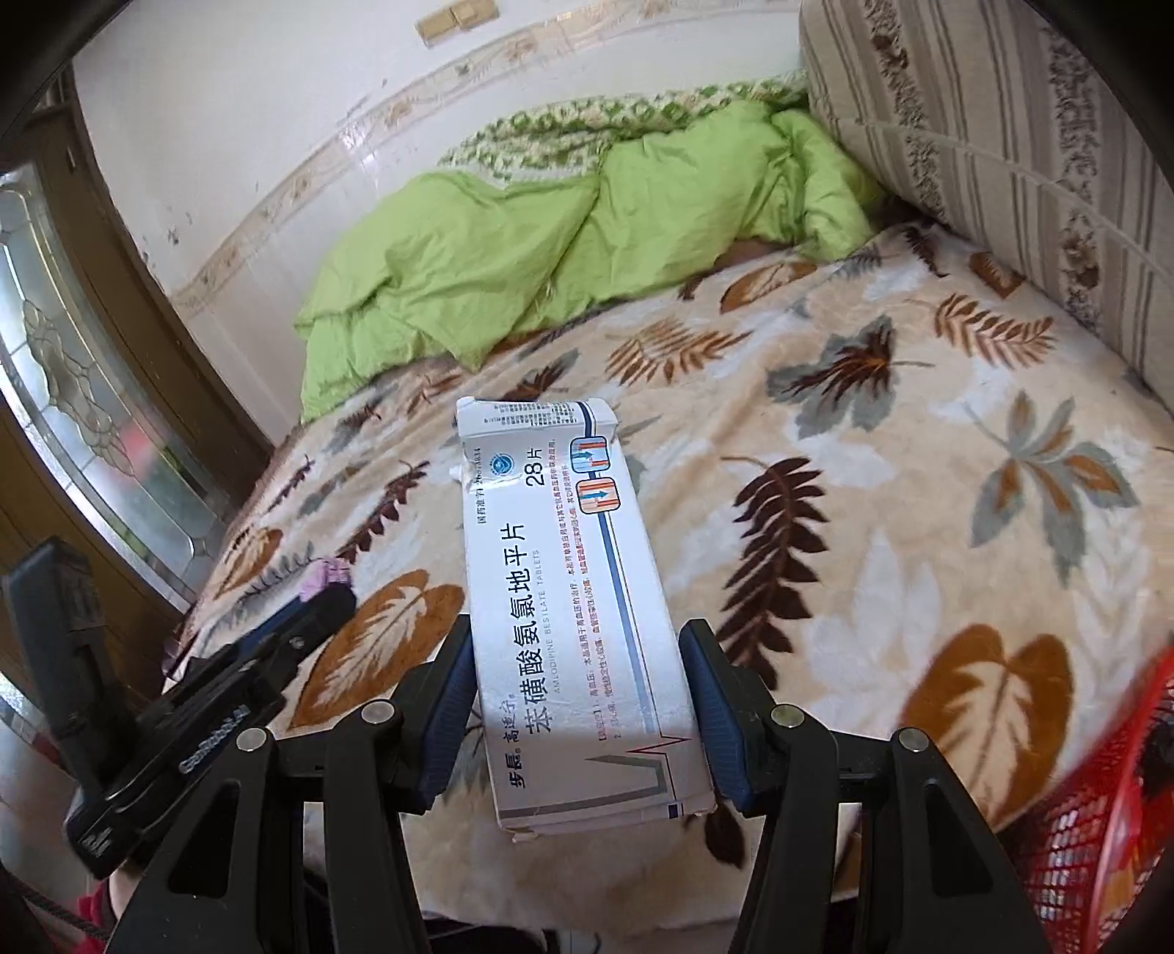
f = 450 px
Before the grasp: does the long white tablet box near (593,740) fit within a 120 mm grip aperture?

yes

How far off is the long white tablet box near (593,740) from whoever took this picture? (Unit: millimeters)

about 95 mm

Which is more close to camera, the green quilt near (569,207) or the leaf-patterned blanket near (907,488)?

the leaf-patterned blanket

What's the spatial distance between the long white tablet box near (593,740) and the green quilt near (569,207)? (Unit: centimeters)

about 68.3 cm

